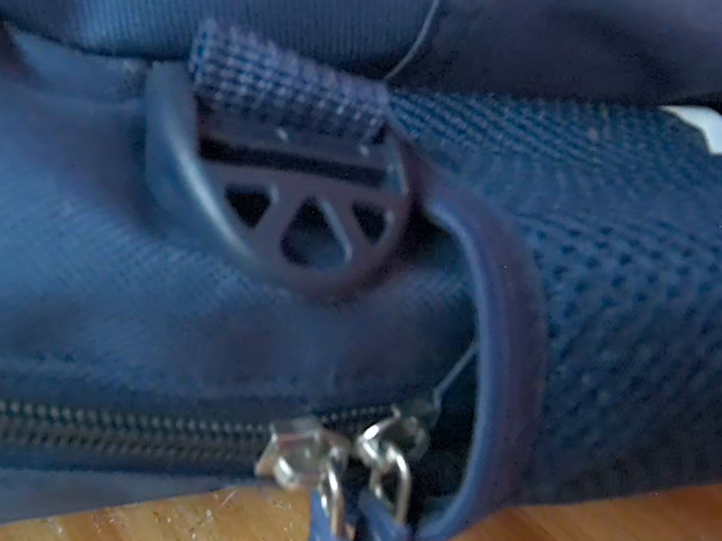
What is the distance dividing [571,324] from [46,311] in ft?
0.208

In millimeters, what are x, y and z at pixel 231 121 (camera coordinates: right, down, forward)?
(-17, -17, 82)

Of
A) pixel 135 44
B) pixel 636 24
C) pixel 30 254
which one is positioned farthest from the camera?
pixel 636 24

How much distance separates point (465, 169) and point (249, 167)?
3.4 cm

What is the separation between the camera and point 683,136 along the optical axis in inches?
4.80

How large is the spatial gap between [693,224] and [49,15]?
93 millimetres

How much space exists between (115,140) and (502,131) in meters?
0.060

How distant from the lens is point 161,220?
7.8cm

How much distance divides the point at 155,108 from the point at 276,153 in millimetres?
16

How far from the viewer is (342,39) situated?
0.327ft

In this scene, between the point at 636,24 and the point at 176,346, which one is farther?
the point at 636,24

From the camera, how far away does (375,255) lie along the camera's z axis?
0.262 ft

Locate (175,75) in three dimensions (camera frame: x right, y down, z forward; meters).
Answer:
(-0.024, -0.024, 0.084)

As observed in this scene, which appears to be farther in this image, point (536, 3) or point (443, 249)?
point (536, 3)

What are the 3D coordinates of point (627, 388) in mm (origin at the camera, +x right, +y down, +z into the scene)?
(33, 14, 88)

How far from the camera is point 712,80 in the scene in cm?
12.5

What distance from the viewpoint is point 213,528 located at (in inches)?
8.27

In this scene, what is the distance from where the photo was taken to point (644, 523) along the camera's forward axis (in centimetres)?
21.6

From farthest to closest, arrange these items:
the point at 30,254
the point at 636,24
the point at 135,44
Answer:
1. the point at 636,24
2. the point at 135,44
3. the point at 30,254

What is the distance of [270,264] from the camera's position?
2.91 inches

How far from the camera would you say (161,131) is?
0.079 m

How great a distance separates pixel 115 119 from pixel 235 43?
0.065 feet

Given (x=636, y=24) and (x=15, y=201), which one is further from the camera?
(x=636, y=24)
